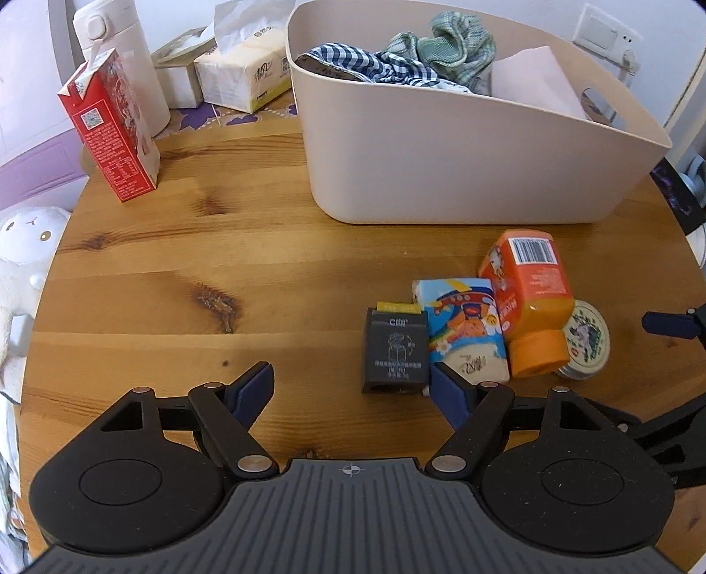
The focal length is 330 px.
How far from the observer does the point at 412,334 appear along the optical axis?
0.170 meters

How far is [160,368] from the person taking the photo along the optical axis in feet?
0.602

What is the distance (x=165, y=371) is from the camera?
0.599ft

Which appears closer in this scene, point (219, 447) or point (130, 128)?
point (219, 447)

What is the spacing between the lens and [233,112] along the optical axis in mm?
304

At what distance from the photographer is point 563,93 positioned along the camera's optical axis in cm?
15.4

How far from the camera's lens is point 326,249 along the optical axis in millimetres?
225

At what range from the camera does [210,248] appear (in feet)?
0.732

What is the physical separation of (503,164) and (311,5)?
0.706 ft

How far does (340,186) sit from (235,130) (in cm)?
17.7

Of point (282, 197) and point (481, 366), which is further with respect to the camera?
point (282, 197)

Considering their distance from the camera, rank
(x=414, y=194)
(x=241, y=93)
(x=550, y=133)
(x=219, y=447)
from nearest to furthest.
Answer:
(x=219, y=447)
(x=550, y=133)
(x=414, y=194)
(x=241, y=93)

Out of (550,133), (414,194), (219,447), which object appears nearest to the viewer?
(219,447)

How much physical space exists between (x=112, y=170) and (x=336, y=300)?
219 mm

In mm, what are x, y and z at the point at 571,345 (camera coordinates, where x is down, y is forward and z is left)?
(37, 178, -139)

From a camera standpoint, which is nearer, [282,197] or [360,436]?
[360,436]

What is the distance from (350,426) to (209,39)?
397 millimetres

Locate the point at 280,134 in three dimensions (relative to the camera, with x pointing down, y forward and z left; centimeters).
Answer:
(-14.5, 28.4, 7.1)

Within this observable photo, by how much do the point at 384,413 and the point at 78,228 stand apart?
314 millimetres

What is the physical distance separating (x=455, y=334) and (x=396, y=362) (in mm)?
39

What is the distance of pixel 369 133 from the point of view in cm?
14.7

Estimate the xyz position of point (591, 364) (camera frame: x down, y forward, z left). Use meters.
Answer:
(0.050, 0.172, -0.155)

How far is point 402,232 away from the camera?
234 millimetres
